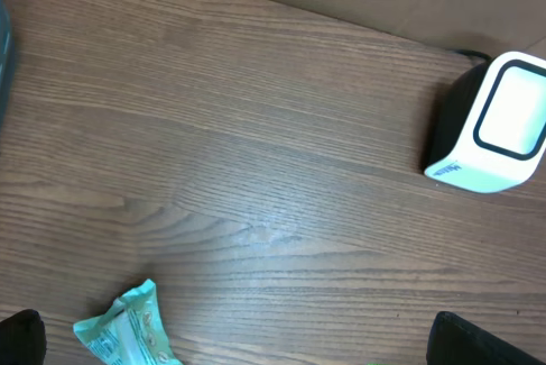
the green packet at [123, 336] distance (gripper tips) (centimetres)	25
